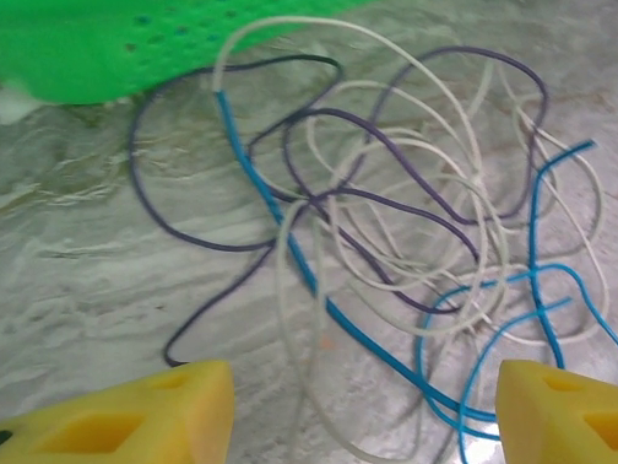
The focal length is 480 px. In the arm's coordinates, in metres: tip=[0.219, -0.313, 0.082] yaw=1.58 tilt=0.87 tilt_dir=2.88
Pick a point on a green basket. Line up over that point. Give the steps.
Green basket: pixel (88, 5)
Spot straight below the gripper: (302, 390)
Offset right in the image ~ -0.053 m
Offset up in the image ~ 0.054 m
Image right, in the arm's axes = (cos(yaw), sin(yaw)) = (cos(1.58), sin(1.58)) = (-0.009, 1.000)
Image up, in the arm's axes = (-sin(yaw), cos(yaw)) = (-1.000, -0.009)
Move = offset right * image right + offset up * image up = -0.053 * (-0.009, 1.000) + 0.054 * (-1.000, -0.009) = (-0.054, -0.053) m
New position = tip + move = (0.219, -0.313) + (-0.054, -0.053) = (0.165, -0.366) m
Length of the move = sqrt((-0.054)**2 + (-0.053)**2) = 0.076 m
Lined up before moving (within 0.02 m)? 0.076 >= 0.02, so no
